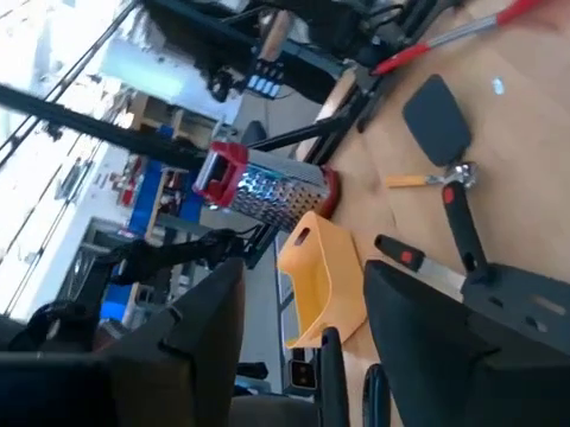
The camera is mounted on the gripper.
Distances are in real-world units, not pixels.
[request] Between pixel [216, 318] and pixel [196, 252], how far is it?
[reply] Looks like 0.958 m.
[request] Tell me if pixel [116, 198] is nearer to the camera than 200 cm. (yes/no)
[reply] no
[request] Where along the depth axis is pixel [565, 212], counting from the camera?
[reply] 0.346 m.
